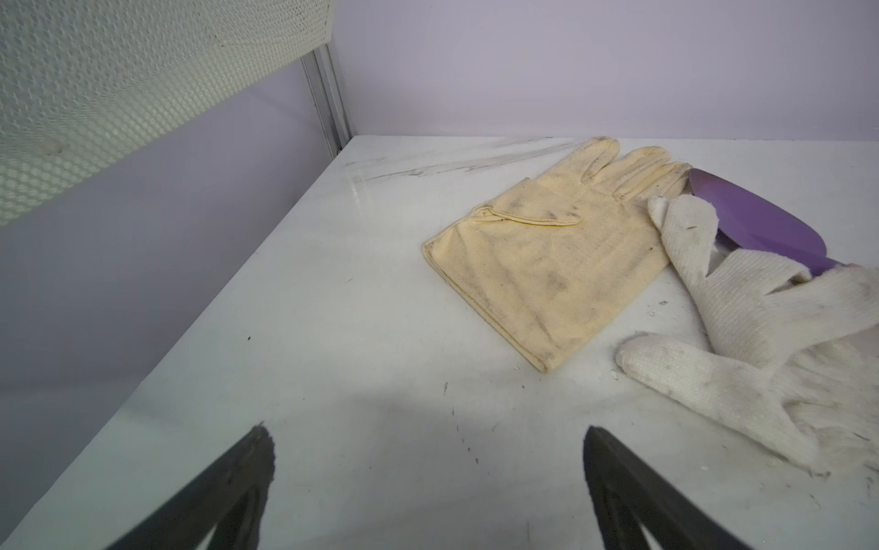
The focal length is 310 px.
Q1. Give me the width of the cream glove at (547, 257), please. (in meters) Answer in a sentence.
A1. It's about 0.137m across.

Q2. In three-dimensional space, how far apart are the cream glove at (547, 257) and the purple scoop at (761, 223) (meters)? Tell me briefly.
A2. About 0.158m apart.

Q3. Is the purple scoop at (761, 223) farther from the camera than the white knit glove at (742, 343), or is it the other way around? Answer in a sentence.
A3. It would be the purple scoop.

Q4. Give the depth of the cream glove at (547, 257) relative to the camera. (in meters) Tell me briefly.
A4. Estimated at 0.237m.

